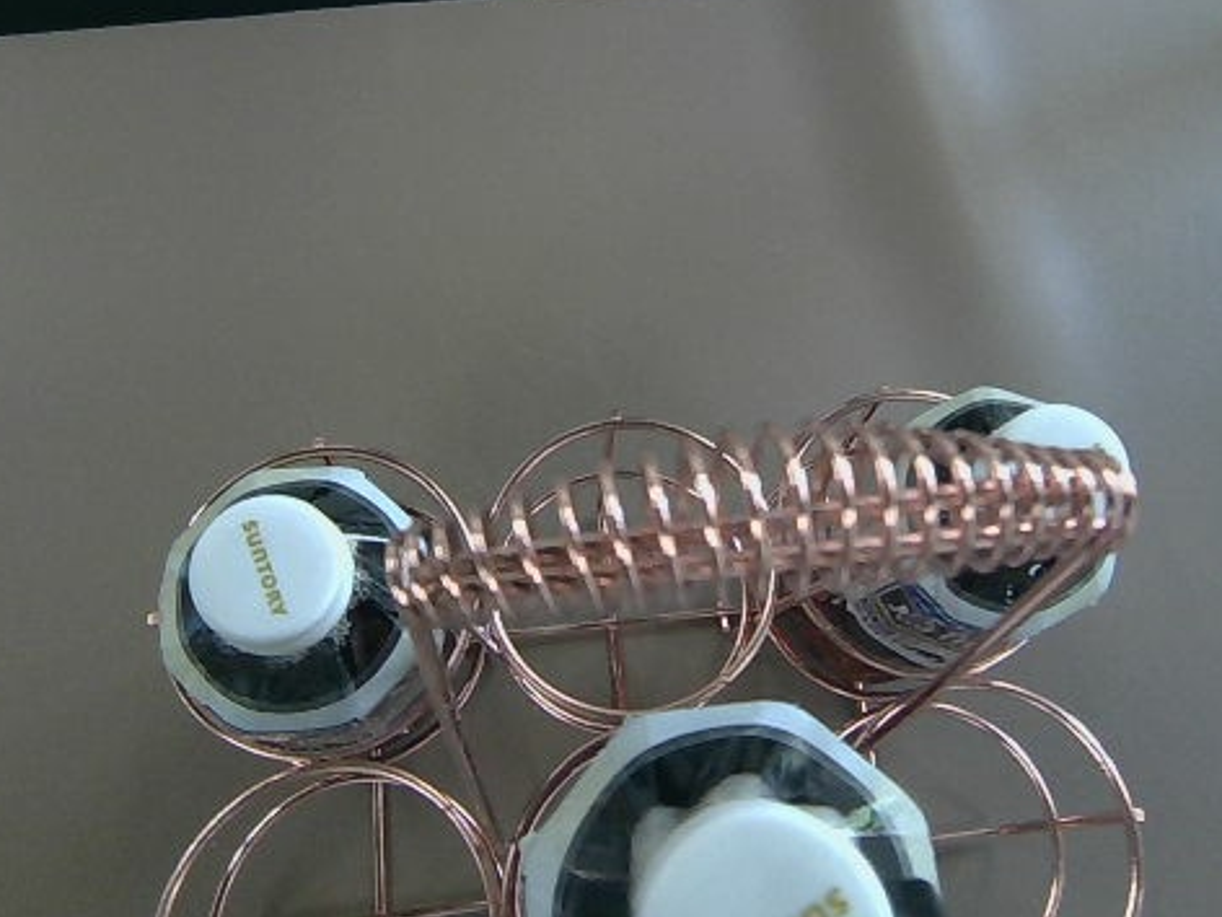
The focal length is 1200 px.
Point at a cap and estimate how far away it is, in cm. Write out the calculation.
Position in the image: (273, 571)
Edge pixels: (215, 520), (327, 631)
Size in pixels = sqrt((327 - 215)^2 + (631 - 520)^2) = 158 px
Actual size ≈ 3.1 cm
Depth = focal length * actual size / size in pixels = 1200 * 3.1 / 158 = 23.5 cm
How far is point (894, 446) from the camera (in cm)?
14.8
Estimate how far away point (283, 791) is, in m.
0.42
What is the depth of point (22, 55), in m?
0.53
